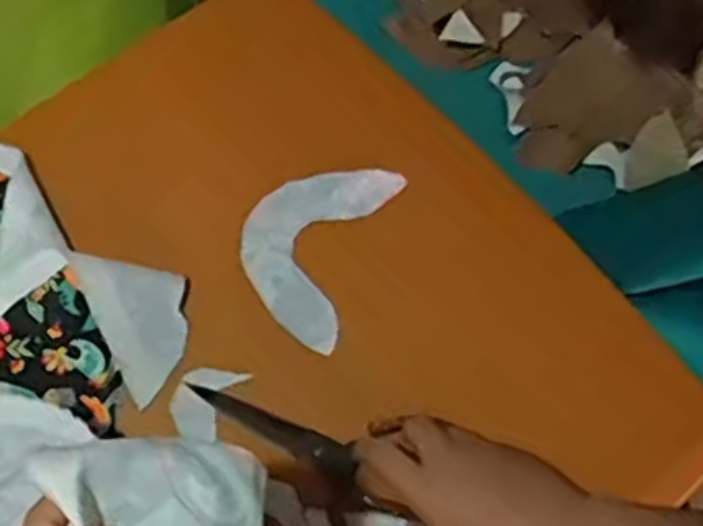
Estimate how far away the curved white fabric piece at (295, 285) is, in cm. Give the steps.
Edge pixels: (387, 169), (309, 349)
True size: about 13.1 cm
Size in the image = sqrt((387 - 309)^2 + (349 - 169)^2) = 196 px
Focal length: about 930 px
Distance from the camera = focal length * true size / size in the image = 930 * 13.1 / 196 = 62.2 cm
